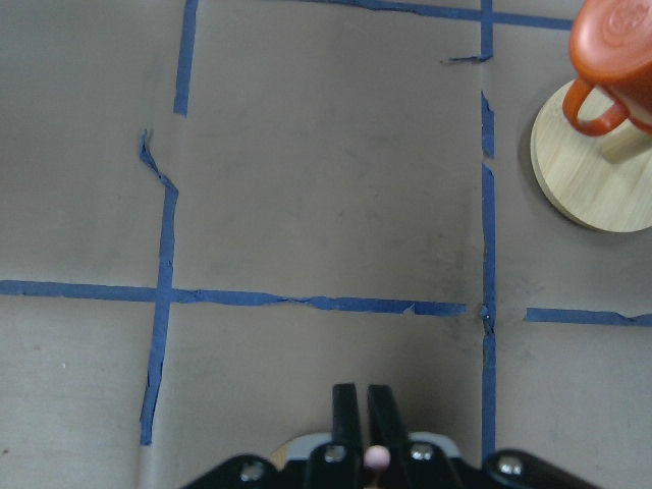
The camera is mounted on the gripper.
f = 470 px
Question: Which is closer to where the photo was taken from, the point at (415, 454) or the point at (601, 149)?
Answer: The point at (415, 454)

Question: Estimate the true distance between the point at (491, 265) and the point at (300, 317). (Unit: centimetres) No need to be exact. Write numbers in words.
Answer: Fifteen centimetres

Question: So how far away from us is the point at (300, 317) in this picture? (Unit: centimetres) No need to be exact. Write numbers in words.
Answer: Thirty-four centimetres

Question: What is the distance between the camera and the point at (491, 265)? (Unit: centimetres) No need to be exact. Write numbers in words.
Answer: Thirty-five centimetres

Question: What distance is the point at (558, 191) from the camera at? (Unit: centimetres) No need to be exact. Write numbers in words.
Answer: Thirty-five centimetres

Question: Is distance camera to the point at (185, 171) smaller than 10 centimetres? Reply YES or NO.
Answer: NO

